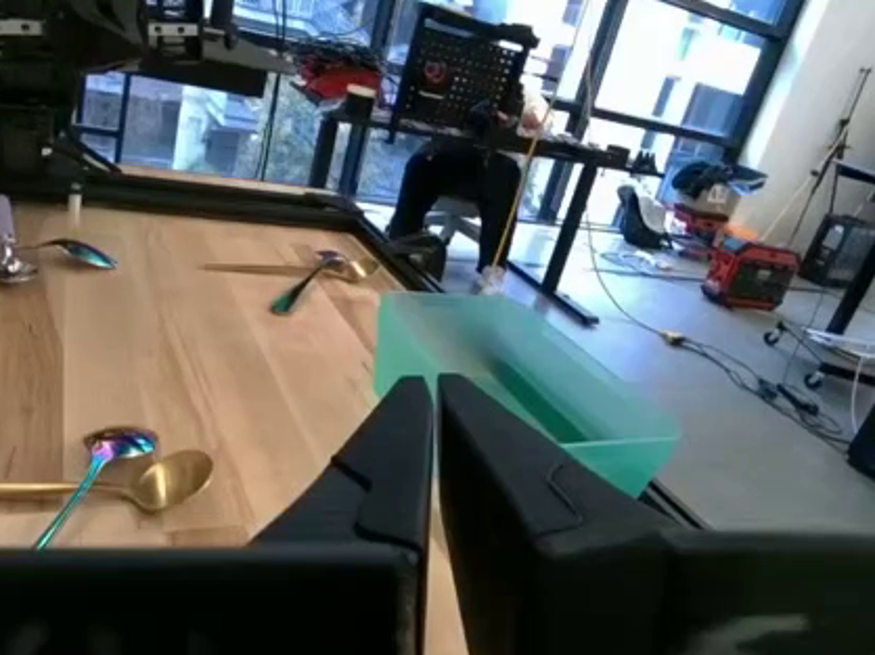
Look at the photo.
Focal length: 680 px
<question>Looking at the picture, is the iridescent spoon seen at (116, 442) to the right or to the left of the fingertips?
A. left B. right</question>
<answer>A.</answer>
<question>Tell me if the teal tray seen at (478, 337) is on the left or right side of the fingertips as seen in the image.
A. left B. right</question>
<answer>B.</answer>
<question>Are my jaws positioned on the left of the gold spoon seen at (168, 484)?
A. No B. Yes</question>
<answer>A.</answer>
<question>With the camera as the reference point, is the teal tray seen at (478, 337) closer or farther than the iridescent spoon seen at (116, 442)?
A. farther B. closer</question>
<answer>A.</answer>
<question>Assuming the iridescent spoon seen at (116, 442) stays put, should the teal tray seen at (478, 337) be carried down or up in the picture to reach it?
A. up B. down</question>
<answer>B.</answer>
<question>The teal tray seen at (478, 337) won't move. To reach it, does the gold spoon seen at (168, 484) go up or down in the image?
A. up B. down</question>
<answer>A.</answer>
